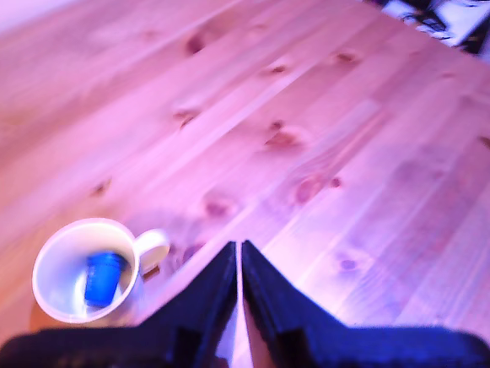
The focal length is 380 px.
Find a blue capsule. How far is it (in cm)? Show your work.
Location: (104, 278)
Edges: (87, 273), (117, 285)
Apparent size = √((117 - 87)² + (285 - 273)²) = 32 px
Physical size ≈ 3.0 cm
Distance from the camera = focal length × physical size / apparent size = 380 × 3.0 / 32 = 35.6 cm
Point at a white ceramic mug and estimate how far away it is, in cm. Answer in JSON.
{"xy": [56, 254], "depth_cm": 32.5}
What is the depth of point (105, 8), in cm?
62.1
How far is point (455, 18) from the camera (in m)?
1.197
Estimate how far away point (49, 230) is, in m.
0.408
